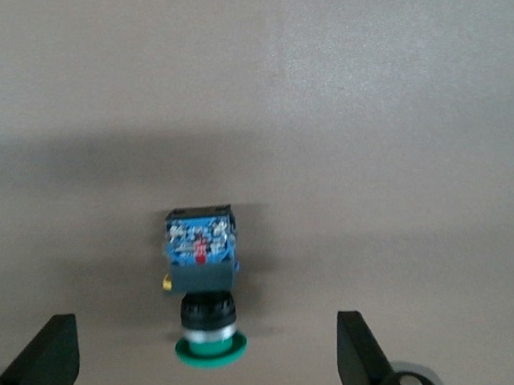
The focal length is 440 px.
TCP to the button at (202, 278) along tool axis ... 2.1 inches.
